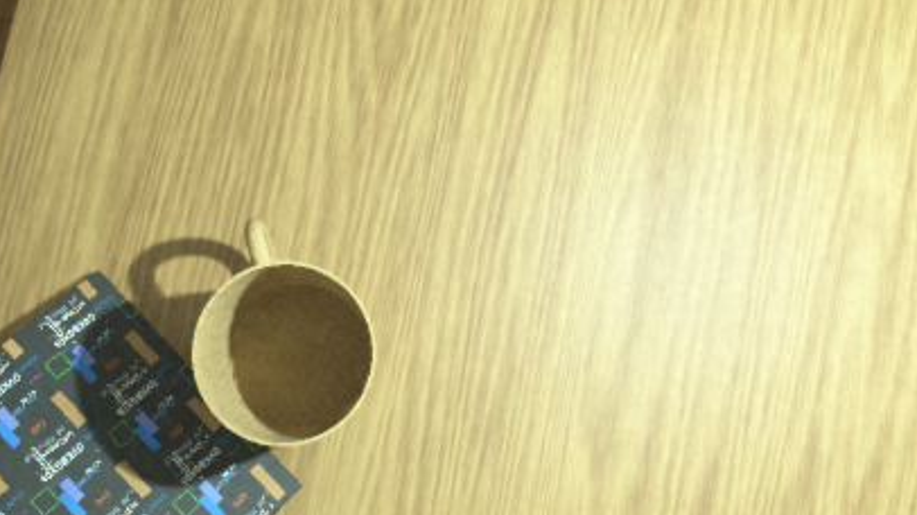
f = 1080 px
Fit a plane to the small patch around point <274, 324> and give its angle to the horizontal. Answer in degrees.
0

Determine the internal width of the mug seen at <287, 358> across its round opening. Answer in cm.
9

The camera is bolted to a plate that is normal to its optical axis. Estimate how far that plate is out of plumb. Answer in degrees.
83

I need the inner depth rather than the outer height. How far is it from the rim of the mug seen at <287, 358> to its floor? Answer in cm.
10

